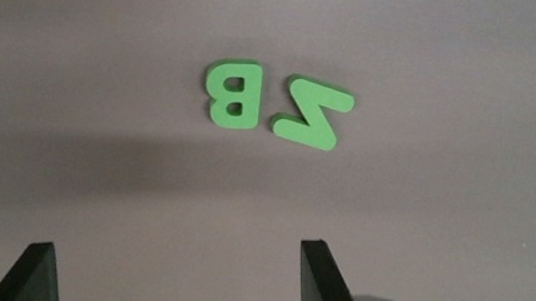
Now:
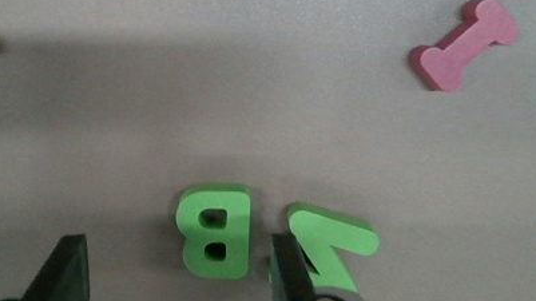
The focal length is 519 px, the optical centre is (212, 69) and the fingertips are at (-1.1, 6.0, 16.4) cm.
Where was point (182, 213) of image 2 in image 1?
[210, 80]
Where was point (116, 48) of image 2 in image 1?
out of view
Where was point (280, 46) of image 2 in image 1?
out of view
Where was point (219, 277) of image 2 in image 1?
[237, 128]
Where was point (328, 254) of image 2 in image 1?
[316, 111]
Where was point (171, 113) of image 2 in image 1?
[203, 3]
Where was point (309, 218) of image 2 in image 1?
[304, 84]
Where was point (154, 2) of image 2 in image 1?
out of view
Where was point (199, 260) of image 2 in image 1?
[222, 115]
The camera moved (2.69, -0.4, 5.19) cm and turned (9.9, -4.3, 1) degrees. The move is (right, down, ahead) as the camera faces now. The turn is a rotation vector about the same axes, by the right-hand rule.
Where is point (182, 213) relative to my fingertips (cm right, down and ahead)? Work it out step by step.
Same point in image 1: (210, 80)
Lens distortion: small
Without the rotation = (210, 80) rotated by (-9.9, 4.3, -1) degrees = (250, 171)
Shift in x = 250 - 182 = 68 px
Pixels from centre = 250 - 212 = 38 px
Depth = (focal length × move right - pixels from centre × move ahead) / shift = (519 × 2.69 - 38 × 5.19) / 68 = (1396.11 - 197.22) / 68 = 1198.89 / 68 = 17.6 cm
Right of the camera = (x - centre x) × depth / focal length = (182 - 212) × 17.6 / 519 = -1.0 cm
Down from the camera = (y - centre y) × depth / focal length = (213 - 69) × 17.6 / 519 = 4.9 cm
From the fingertips = (right, down, depth) - fingertips = (-1.0, 4.9, 17.6) - (-1.1, 6.0, 16.4) = (0.1, -1.1, 1.2) cm
Between the fingers? maybe
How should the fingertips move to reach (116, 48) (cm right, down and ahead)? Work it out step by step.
Same point in image 1: out of view, so can't triangulate
Depth by eye ≈ 17.3 cm
Right of the camera = (x - centre x) × depth / focal length = (116 - 212) × 17.3 / 519 = -3.2 cm
Down from the camera = (y - centre y) × depth / focal length = (48 - 69) × 17.3 / 519 = -0.7 cm
From the fingertips = (right, down, depth) - fingertips = (-3.2, -0.7, 17.3) - (-1.1, 6.0, 16.4) = (-2.1, -6.7, 0.9) cm
Between the fingers? no
